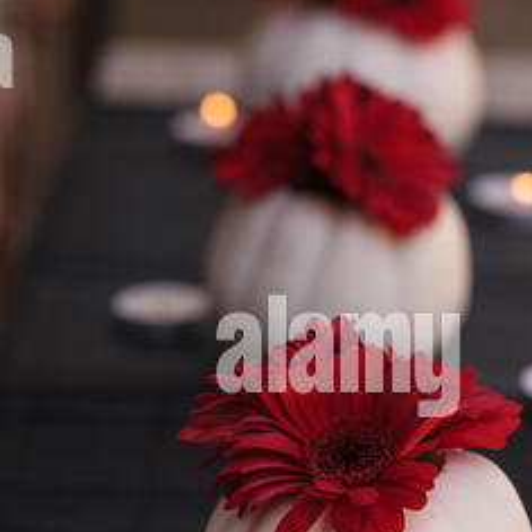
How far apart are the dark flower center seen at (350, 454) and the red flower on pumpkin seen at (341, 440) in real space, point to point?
Approximately 7 mm.

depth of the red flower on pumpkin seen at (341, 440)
Roughly 939 mm from the viewpoint.

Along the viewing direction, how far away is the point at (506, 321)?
Close to 1336 mm.

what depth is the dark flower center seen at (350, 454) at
Approximately 934 mm.

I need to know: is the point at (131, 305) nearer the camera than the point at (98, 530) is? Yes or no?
no

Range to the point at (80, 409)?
Roughly 1221 mm.

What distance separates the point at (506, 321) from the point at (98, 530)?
Roughly 303 mm.

